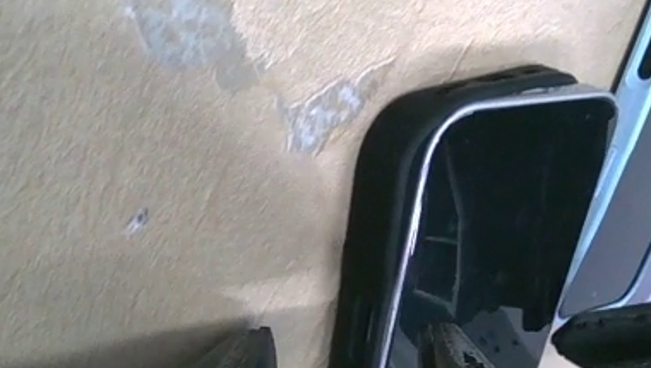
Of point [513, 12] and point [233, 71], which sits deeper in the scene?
point [513, 12]
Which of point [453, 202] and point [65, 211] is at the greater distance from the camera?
point [453, 202]
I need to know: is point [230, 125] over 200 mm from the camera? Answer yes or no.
no
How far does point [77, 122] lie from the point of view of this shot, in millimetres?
104 mm
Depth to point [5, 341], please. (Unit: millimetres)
110 mm
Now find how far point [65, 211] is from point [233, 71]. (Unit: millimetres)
33 mm
